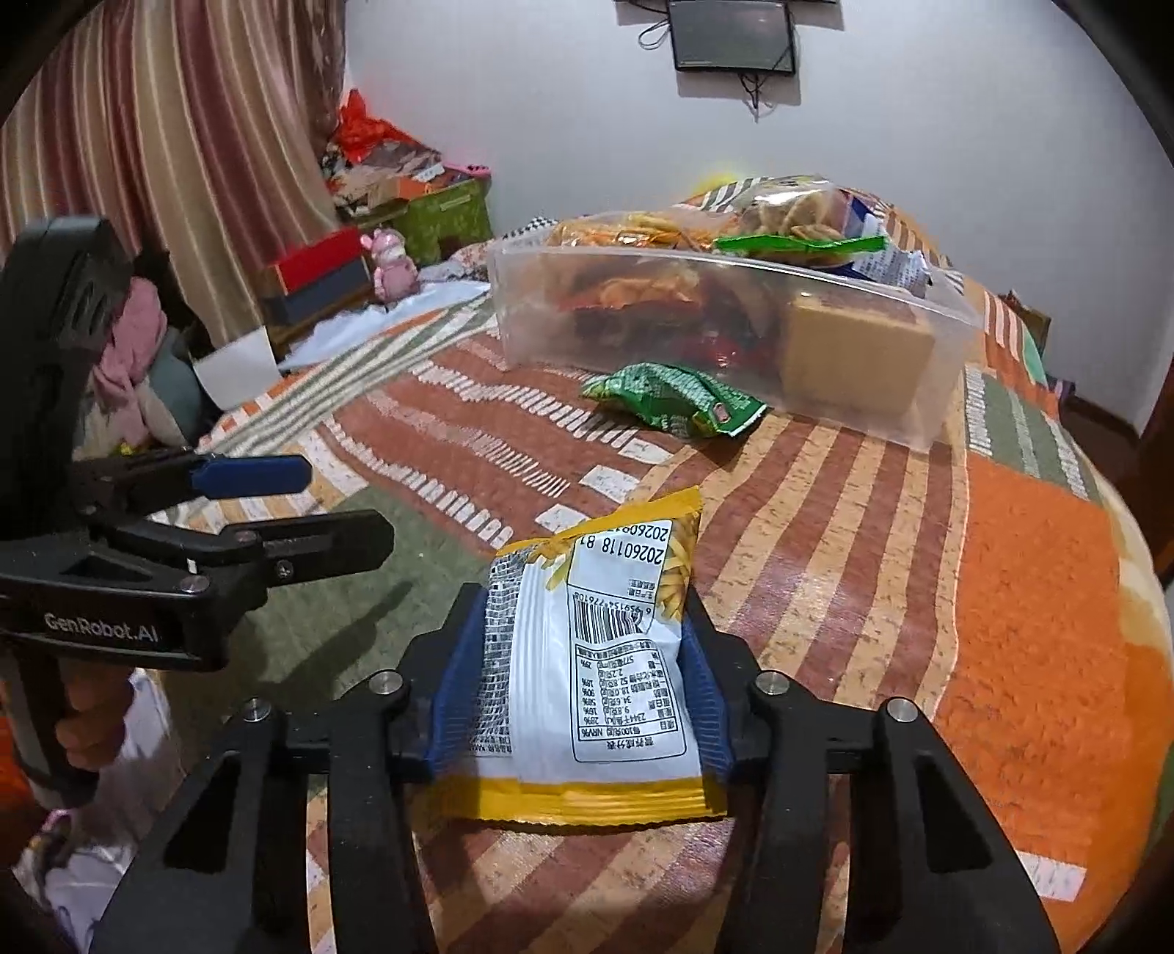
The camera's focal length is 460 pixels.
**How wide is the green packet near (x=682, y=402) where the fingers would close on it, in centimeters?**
Maybe 2.9 centimeters.

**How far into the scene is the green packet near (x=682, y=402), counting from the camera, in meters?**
Around 0.177 meters.

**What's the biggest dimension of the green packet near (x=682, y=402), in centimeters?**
Best guess, 6.4 centimeters.

